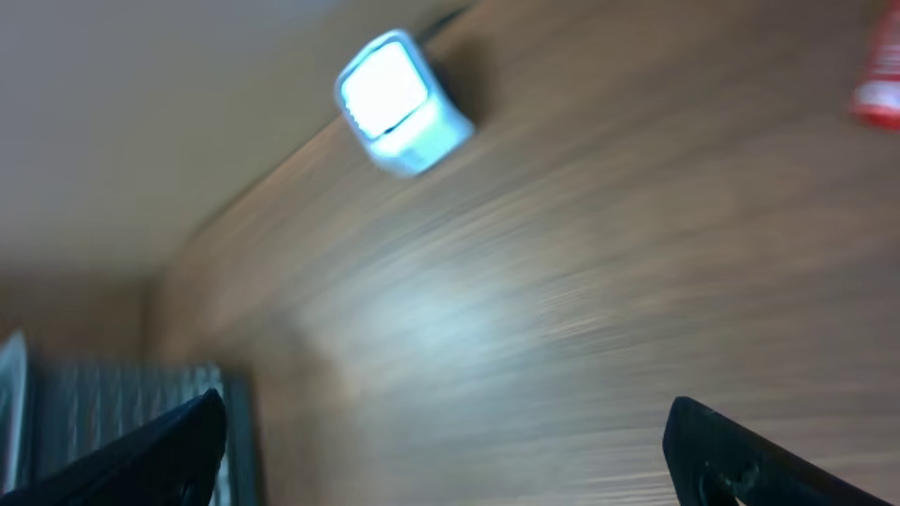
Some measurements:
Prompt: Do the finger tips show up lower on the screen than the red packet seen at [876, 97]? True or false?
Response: True.

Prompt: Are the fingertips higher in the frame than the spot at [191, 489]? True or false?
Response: True.

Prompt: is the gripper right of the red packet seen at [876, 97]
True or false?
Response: false

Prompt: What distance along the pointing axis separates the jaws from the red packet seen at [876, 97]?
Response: Approx. 24.2cm.

